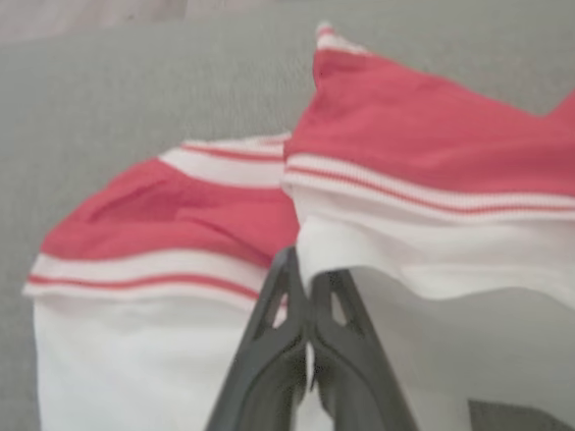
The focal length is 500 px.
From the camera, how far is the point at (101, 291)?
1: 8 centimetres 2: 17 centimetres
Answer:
2
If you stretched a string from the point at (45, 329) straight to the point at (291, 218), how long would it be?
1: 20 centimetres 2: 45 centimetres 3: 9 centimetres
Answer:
3
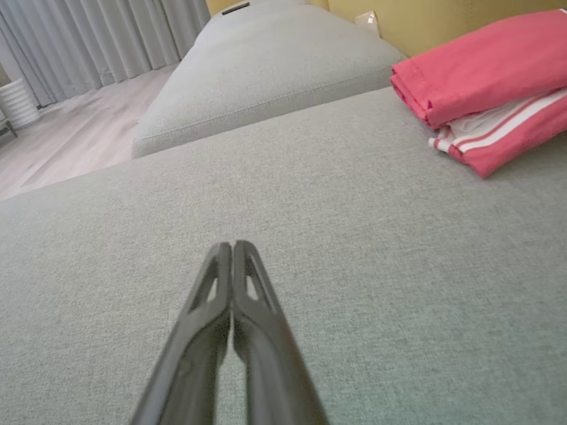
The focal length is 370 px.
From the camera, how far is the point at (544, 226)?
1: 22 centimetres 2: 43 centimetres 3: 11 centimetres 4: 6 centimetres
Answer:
1
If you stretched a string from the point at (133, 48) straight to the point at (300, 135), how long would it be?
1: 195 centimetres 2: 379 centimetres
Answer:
2
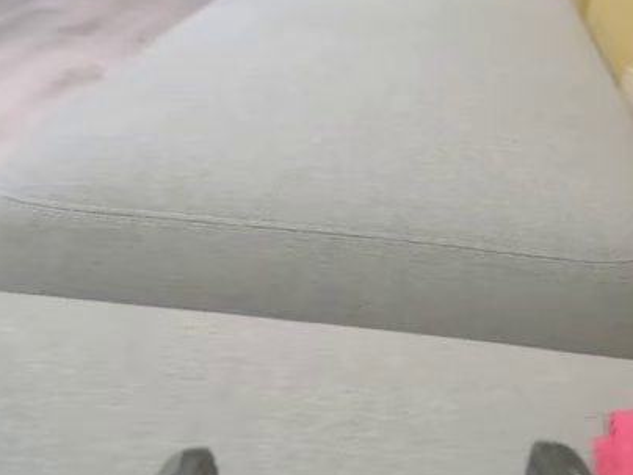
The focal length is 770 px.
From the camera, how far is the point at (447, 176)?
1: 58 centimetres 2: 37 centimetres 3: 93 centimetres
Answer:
1
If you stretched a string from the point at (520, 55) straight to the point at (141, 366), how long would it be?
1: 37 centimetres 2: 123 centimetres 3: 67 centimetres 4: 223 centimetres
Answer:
3
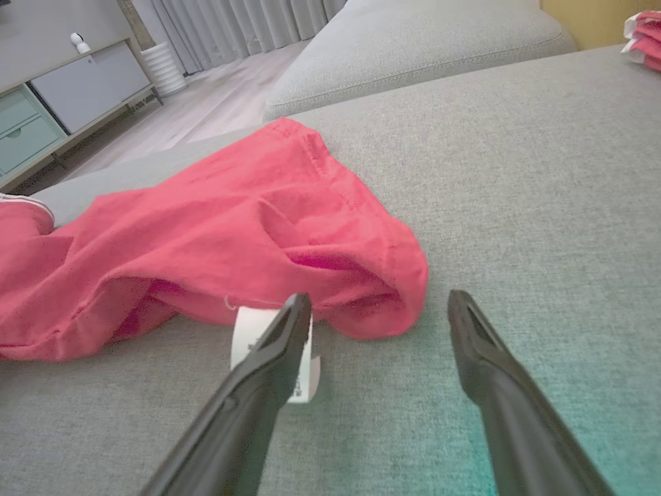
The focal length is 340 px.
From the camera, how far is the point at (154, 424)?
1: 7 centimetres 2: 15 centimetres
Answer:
2
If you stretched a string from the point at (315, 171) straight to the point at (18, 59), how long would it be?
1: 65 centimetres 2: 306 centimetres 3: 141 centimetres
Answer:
2
